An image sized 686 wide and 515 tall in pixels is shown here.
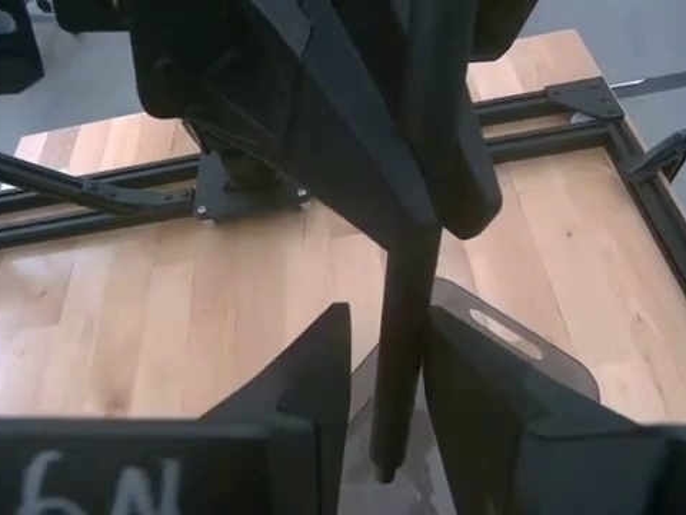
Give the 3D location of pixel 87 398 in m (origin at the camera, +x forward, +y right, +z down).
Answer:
(0.415, -0.230, 0.127)

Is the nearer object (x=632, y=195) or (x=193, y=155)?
(x=632, y=195)

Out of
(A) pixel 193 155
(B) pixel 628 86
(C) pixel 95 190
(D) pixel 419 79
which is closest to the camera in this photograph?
(D) pixel 419 79

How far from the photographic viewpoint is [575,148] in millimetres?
464

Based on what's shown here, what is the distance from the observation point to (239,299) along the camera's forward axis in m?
0.44

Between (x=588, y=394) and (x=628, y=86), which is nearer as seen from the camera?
(x=588, y=394)

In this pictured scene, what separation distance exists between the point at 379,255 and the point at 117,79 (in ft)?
7.02

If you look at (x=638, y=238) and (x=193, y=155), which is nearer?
(x=638, y=238)

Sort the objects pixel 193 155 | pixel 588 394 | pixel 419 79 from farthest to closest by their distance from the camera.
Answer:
1. pixel 193 155
2. pixel 588 394
3. pixel 419 79

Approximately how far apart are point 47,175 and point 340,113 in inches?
18.99

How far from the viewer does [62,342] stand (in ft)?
1.48

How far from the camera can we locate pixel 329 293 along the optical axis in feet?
1.41

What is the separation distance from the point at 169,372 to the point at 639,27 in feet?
7.05

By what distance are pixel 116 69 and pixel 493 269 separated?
2.29m

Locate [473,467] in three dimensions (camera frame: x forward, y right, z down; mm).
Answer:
(76, 22, 35)

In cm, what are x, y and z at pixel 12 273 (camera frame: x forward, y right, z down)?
(51.1, -36.8, 1.8)

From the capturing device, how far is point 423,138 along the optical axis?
7.6cm

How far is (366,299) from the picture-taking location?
0.42m

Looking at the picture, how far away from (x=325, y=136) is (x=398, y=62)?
0.73 inches

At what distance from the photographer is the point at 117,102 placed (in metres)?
2.01

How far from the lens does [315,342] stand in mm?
81

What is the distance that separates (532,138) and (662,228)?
146mm

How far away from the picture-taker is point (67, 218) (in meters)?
0.52
